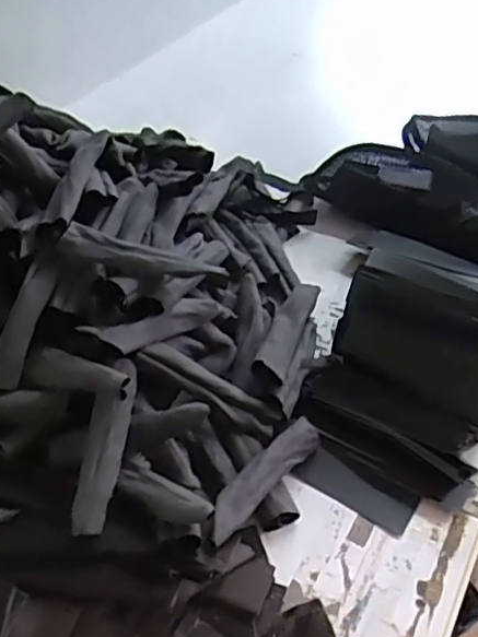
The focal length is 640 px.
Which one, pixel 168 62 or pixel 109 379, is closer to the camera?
pixel 109 379

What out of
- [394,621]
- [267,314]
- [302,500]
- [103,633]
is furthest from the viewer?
[267,314]

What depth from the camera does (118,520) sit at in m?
0.52

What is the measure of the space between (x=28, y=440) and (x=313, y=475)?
259 millimetres

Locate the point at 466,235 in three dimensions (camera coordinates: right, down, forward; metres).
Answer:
(0.284, -0.104, 0.797)

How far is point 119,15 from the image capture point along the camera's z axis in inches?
51.58

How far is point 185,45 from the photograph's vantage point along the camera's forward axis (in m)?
1.33

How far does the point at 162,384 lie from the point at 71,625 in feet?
0.68

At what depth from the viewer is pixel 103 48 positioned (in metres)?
1.43

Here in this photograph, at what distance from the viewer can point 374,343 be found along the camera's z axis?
25.49 inches

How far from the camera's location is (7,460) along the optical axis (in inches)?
21.65

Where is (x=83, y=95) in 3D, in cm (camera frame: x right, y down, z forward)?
(-38.9, -55.9, 160.3)

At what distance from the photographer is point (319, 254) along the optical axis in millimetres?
850

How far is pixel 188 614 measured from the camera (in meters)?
0.49

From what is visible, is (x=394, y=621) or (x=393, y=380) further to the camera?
(x=393, y=380)

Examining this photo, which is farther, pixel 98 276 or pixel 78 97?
pixel 78 97

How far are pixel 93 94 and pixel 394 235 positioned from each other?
1.06 m

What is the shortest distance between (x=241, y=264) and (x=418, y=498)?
13.21 inches

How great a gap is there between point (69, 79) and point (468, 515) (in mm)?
1368

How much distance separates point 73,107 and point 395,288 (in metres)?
1.25

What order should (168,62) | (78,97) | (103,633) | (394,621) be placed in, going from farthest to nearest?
(78,97) > (168,62) > (394,621) > (103,633)

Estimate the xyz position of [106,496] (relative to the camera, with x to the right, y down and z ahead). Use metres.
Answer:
(-0.105, 0.142, 0.516)

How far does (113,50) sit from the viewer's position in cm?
144.5
